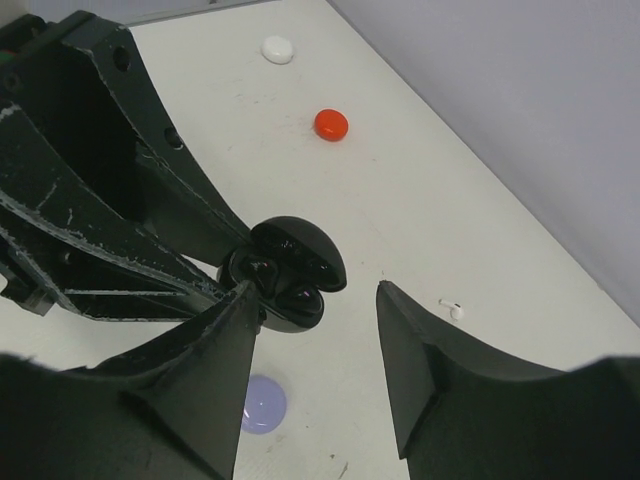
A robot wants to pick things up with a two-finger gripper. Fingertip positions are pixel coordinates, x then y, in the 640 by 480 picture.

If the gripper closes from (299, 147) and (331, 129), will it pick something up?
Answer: No

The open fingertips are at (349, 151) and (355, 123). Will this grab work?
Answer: No

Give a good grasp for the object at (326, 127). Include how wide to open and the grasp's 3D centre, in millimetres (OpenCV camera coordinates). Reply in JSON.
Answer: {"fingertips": [[307, 118], [351, 139]], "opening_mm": 69, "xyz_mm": [11, -162, 553]}

